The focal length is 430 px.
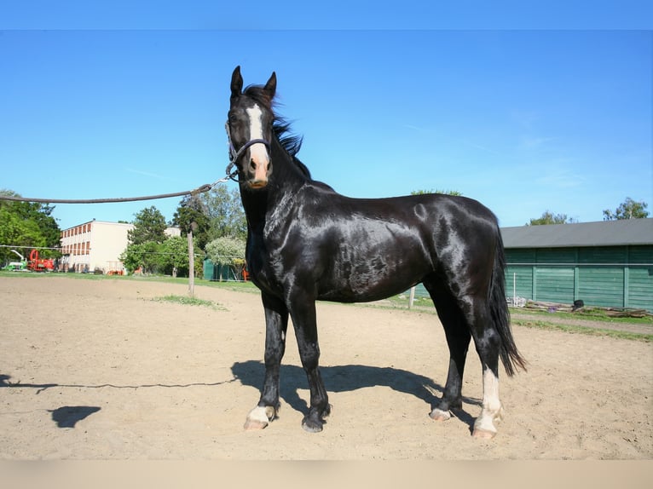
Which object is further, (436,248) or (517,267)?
(517,267)

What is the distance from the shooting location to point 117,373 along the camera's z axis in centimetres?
604

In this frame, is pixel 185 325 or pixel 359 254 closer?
pixel 359 254

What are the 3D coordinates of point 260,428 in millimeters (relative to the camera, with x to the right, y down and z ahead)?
(-645, 1801, 4184)

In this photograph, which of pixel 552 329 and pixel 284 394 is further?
pixel 552 329

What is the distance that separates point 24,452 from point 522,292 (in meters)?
24.8

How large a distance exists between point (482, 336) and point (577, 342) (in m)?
7.73

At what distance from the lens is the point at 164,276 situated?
1895 inches

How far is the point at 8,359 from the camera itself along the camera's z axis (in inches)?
250

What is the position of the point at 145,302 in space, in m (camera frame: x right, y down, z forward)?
(-5.77, 1.83, 13.66)

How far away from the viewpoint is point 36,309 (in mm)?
10703

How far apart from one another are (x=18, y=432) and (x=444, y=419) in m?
4.12

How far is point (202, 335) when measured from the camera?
9336 millimetres

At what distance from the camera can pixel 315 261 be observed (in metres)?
4.13

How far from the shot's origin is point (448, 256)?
4402 millimetres

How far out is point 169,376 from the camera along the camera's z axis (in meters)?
6.10

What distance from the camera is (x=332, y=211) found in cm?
437

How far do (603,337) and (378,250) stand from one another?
1039 centimetres

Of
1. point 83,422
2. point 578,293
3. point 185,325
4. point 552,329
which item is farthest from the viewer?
point 578,293

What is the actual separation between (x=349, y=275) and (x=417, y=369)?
11.7ft

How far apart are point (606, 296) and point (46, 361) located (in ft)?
75.2

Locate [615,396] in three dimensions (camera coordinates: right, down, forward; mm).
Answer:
(3829, 2013, 5672)

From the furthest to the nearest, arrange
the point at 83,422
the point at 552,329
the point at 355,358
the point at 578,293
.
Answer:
the point at 578,293
the point at 552,329
the point at 355,358
the point at 83,422
